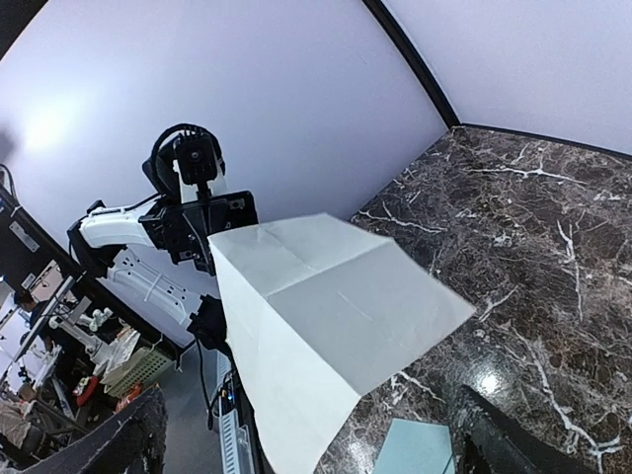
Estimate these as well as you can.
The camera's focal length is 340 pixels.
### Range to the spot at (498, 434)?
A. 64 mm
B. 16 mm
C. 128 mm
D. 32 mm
A

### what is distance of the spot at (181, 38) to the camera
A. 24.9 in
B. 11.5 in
A

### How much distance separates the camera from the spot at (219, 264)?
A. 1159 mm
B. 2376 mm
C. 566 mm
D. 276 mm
D

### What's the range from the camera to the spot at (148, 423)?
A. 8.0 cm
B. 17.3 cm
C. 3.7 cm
A

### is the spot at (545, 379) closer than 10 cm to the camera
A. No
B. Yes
A

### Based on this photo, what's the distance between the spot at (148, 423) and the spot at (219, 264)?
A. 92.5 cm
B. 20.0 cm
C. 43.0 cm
B

